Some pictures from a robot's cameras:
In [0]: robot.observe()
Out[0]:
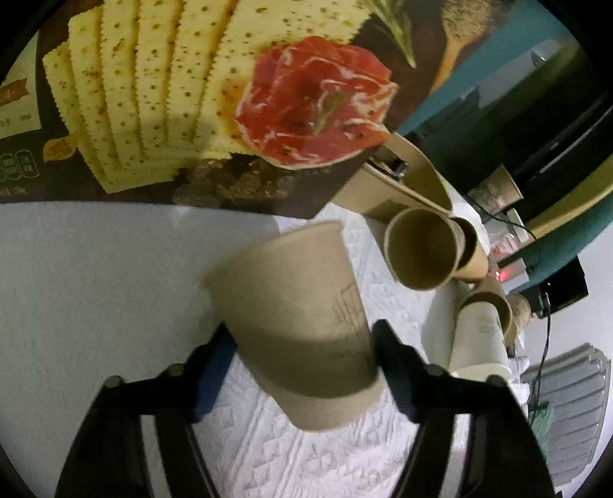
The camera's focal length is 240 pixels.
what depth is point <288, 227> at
7.2 in
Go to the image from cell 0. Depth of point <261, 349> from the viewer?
3.5 in
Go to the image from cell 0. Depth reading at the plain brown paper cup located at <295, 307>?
3.2 in
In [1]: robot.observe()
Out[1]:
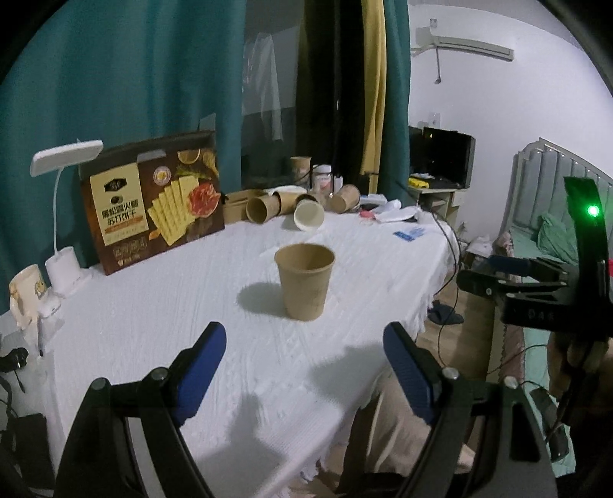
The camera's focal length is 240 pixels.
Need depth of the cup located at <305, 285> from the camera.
10.6 in
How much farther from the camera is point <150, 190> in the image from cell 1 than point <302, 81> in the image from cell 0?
12.6 in
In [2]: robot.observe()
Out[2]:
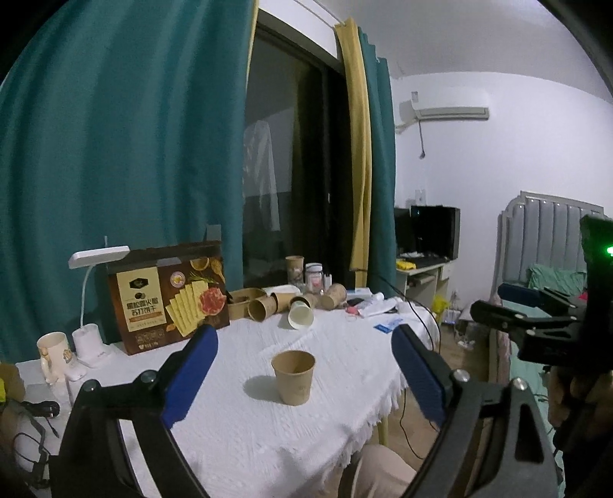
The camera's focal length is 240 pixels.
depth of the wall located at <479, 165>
64.5 in
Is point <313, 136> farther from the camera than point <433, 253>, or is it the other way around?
point <433, 253>
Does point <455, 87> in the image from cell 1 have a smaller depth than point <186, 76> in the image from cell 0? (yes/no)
no
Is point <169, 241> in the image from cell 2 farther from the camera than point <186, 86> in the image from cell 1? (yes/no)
yes
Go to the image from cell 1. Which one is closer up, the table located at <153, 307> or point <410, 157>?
the table located at <153, 307>
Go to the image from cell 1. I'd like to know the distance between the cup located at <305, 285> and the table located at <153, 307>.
9.8 in
